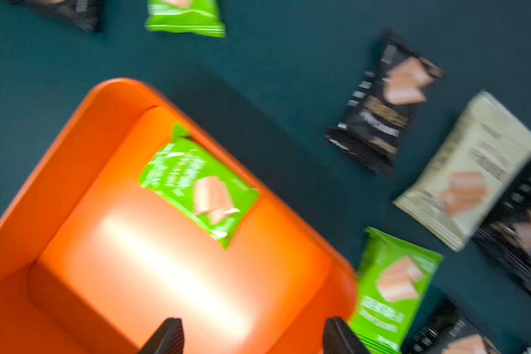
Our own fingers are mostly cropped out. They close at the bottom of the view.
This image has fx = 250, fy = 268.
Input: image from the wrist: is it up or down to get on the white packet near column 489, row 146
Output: up
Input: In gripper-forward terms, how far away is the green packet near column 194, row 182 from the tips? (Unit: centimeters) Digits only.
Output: 10
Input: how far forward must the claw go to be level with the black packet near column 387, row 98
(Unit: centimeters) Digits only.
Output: 13
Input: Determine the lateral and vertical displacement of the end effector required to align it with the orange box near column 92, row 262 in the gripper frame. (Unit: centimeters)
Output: left 12 / down 5
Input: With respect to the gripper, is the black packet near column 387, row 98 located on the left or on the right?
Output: right
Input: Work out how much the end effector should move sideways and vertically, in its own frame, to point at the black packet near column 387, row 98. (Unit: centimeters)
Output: right 10 / up 7
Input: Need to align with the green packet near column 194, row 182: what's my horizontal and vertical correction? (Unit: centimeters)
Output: left 4 / up 2
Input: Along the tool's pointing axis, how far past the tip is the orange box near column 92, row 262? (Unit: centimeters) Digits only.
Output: 10
